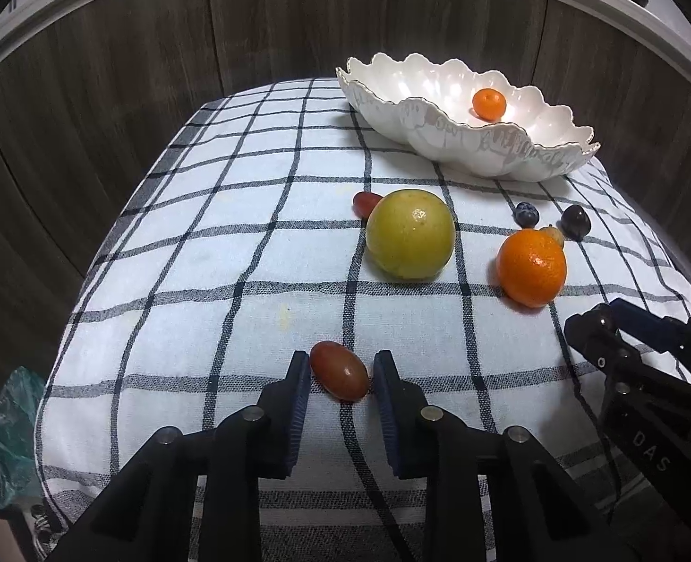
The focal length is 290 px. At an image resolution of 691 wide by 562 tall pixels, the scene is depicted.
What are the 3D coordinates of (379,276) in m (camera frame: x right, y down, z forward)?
(0.019, -0.003, 0.158)

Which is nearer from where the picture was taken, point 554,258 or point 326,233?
point 554,258

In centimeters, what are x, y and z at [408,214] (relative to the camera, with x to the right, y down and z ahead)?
(3.0, -3.1, 13.4)

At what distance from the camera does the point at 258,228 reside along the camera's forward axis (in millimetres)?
181

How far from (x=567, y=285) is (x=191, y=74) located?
0.564 metres

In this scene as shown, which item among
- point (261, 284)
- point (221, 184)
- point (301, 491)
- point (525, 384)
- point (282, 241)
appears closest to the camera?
point (301, 491)

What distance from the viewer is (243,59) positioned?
0.387 meters

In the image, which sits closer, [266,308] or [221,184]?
[266,308]

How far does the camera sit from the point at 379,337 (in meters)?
0.136

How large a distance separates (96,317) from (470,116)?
17.21 inches

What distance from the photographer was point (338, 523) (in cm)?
8.4

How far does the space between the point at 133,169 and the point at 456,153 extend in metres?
0.488

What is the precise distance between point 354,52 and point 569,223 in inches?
24.69

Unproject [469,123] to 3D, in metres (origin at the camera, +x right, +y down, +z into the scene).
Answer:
(0.154, -0.195, 0.298)

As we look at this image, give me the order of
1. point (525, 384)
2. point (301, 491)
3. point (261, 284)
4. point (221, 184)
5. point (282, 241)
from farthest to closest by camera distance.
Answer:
point (221, 184) → point (282, 241) → point (261, 284) → point (525, 384) → point (301, 491)

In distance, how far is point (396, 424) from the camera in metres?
0.071

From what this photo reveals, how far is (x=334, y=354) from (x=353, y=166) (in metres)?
0.171

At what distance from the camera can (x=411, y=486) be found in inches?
3.65

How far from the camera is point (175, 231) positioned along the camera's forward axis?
180 millimetres

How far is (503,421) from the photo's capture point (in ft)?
0.352

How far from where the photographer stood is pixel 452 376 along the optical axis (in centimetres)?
12.3

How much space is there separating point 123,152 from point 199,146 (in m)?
0.233

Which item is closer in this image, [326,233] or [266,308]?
[266,308]
